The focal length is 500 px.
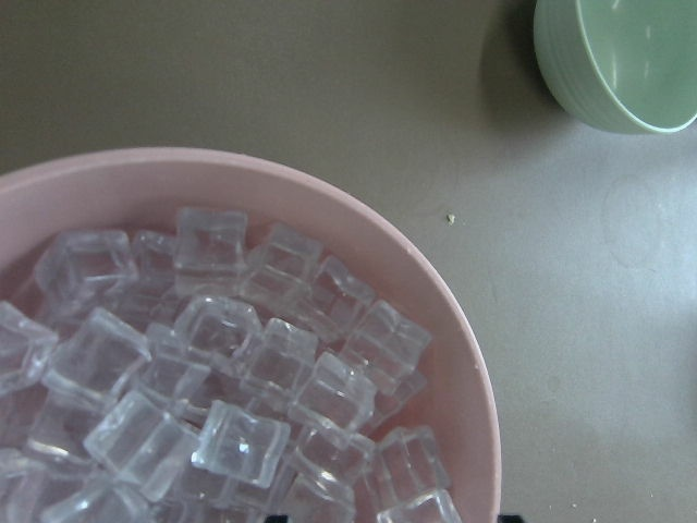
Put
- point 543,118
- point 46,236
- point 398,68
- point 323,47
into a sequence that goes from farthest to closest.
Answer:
point 543,118 → point 398,68 → point 323,47 → point 46,236

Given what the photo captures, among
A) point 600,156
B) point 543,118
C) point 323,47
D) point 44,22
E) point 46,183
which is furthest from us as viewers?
point 600,156

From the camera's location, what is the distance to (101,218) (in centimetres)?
14.6

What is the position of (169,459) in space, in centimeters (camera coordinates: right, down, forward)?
(-5.3, 5.8, 14.7)

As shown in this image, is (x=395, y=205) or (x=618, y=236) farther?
(x=618, y=236)

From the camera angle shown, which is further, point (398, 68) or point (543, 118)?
point (543, 118)

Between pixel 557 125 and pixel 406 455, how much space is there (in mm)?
248

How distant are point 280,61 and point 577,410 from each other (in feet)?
0.930

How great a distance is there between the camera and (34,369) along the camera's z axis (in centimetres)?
13.8

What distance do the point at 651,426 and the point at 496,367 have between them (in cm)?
16.0

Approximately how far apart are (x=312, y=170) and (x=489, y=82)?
135 mm

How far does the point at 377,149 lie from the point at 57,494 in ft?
0.671

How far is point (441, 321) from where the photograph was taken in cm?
17.0

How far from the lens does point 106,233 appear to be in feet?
0.484

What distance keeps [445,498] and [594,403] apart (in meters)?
0.206

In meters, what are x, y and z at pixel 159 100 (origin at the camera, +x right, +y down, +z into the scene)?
(-0.083, -0.069, 0.220)

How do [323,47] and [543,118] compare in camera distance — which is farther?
[543,118]

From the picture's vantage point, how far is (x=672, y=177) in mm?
393

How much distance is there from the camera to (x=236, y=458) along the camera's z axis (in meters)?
0.159

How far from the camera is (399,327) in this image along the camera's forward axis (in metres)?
0.181

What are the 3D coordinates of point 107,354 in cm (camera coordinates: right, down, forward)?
(-7.0, 2.7, 14.5)

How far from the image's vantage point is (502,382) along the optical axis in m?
0.304

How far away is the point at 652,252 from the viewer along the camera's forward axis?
0.378m
